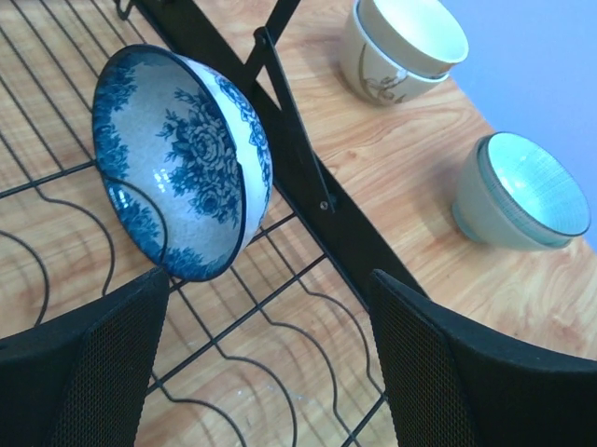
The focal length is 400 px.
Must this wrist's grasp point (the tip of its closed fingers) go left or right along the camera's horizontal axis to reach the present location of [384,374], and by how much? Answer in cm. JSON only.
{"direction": "right", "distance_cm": 3.9}

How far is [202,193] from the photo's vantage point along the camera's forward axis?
0.246m

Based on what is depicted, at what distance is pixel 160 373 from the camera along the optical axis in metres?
0.215

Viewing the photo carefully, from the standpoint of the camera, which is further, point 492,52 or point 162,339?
point 492,52

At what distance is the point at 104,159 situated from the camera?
8.99 inches

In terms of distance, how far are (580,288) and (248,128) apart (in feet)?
1.496

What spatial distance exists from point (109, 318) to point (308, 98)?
33.9 cm

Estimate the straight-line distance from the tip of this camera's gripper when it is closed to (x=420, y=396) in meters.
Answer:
0.068

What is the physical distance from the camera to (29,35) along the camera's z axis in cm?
27.6

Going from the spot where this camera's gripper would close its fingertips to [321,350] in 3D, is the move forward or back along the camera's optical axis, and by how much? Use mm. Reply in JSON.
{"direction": "forward", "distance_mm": 98}

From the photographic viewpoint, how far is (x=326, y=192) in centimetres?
25.3

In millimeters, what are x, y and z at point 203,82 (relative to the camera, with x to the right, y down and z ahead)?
(-38, -56, 159)

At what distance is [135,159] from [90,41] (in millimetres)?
136

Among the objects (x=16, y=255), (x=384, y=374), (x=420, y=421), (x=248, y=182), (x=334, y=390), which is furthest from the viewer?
(x=334, y=390)

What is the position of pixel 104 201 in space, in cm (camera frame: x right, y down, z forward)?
(-12.3, -1.4, 24.7)

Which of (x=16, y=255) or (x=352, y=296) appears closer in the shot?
(x=16, y=255)

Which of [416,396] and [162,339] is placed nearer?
[416,396]

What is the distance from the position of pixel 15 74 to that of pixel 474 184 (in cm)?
36.3

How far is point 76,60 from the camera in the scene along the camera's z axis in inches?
11.25

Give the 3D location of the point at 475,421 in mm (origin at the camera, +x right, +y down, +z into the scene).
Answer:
(32, 36, 74)

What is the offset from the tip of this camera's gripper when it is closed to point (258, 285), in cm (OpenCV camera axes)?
(-1.5, 2.2, 12.2)

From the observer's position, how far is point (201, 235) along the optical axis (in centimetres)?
23.5

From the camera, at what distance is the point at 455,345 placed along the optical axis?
83 mm

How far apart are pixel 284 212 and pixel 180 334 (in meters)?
0.125

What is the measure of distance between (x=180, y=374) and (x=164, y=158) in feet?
0.422

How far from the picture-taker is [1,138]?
0.232m

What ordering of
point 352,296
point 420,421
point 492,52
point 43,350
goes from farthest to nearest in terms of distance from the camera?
point 492,52 → point 352,296 → point 420,421 → point 43,350
